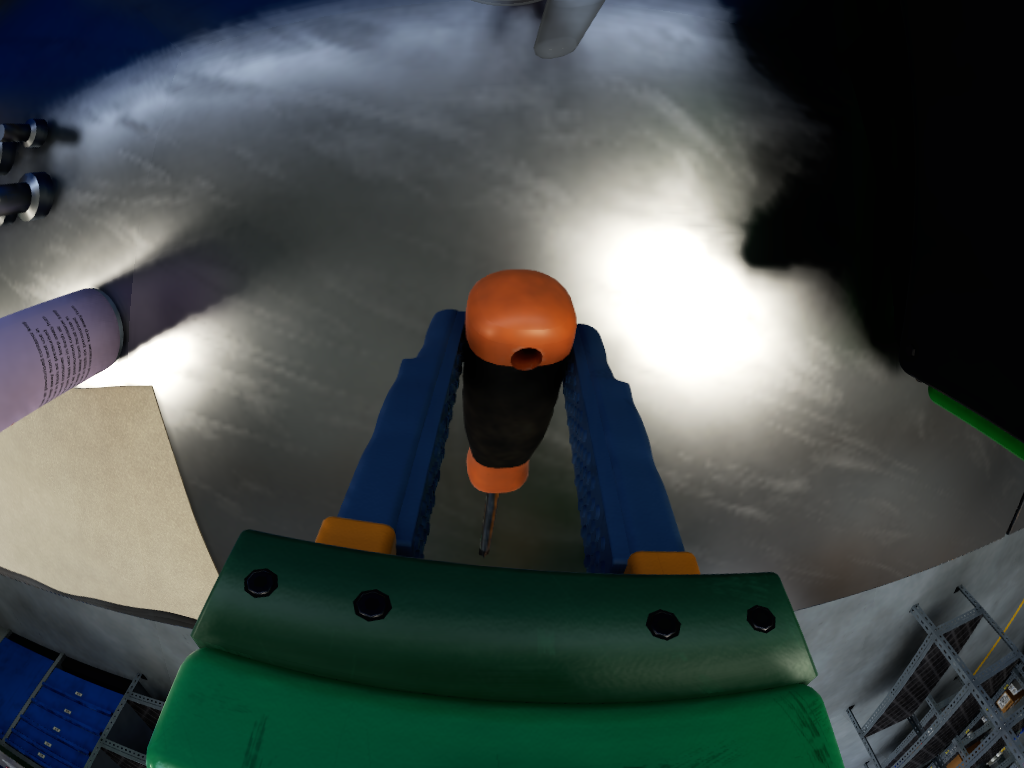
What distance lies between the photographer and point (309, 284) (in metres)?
0.284

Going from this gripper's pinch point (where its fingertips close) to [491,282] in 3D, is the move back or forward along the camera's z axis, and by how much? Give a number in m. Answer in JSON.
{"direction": "back", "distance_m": 0.030}

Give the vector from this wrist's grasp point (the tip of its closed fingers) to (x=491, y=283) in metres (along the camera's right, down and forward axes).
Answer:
(-0.007, -0.013, -0.030)

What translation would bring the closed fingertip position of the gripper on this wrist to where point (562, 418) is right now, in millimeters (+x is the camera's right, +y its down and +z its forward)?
(32, 38, 152)

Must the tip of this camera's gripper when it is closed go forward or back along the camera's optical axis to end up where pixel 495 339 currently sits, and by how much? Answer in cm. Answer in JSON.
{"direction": "back", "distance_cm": 3.7}

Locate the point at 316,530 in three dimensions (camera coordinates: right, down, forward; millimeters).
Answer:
(-153, 115, 351)

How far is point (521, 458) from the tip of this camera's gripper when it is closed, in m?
0.045

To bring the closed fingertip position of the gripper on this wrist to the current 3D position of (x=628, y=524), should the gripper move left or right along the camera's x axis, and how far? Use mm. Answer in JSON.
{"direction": "right", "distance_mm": 20}

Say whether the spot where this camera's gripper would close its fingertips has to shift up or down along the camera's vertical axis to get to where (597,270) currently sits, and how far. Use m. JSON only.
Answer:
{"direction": "up", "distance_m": 0.053}

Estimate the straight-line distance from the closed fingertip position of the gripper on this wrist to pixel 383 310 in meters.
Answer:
0.151

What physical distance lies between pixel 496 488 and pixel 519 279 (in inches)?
3.71

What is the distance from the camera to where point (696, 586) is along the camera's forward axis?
0.062 m

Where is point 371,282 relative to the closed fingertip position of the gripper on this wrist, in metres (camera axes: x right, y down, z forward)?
(-0.087, -0.046, 0.118)

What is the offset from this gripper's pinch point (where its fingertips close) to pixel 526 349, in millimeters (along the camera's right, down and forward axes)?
(3, 5, -23)

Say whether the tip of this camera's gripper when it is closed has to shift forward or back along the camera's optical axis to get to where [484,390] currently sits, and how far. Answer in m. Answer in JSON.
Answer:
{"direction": "back", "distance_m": 0.021}

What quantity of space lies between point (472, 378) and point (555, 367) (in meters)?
0.025

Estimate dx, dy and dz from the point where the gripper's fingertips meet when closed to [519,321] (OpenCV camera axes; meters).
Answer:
(0.001, -0.001, -0.039)

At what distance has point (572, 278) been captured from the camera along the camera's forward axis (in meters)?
0.287

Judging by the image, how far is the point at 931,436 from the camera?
337 millimetres

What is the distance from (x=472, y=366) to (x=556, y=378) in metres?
0.026
